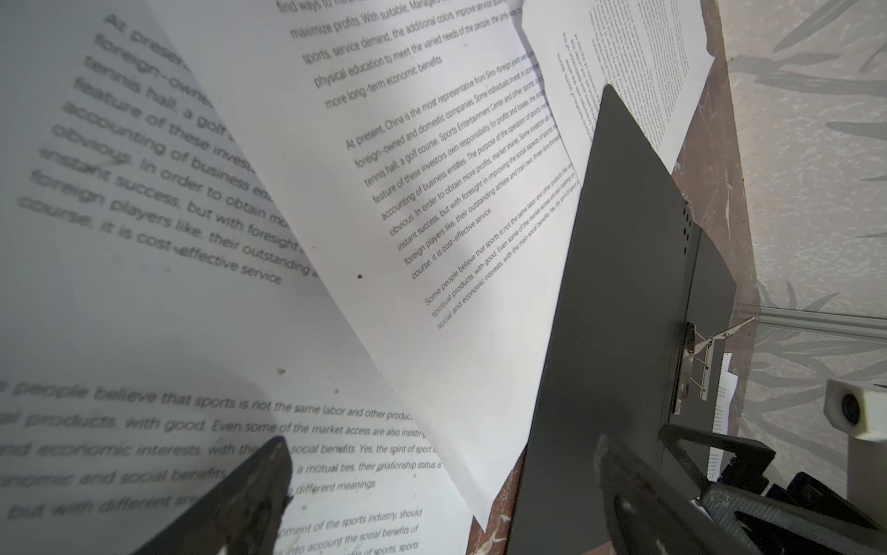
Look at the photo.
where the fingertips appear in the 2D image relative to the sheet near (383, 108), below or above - below
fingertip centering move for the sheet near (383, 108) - left 0.02 meters, up 0.09 meters
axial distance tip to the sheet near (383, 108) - 0.07 meters
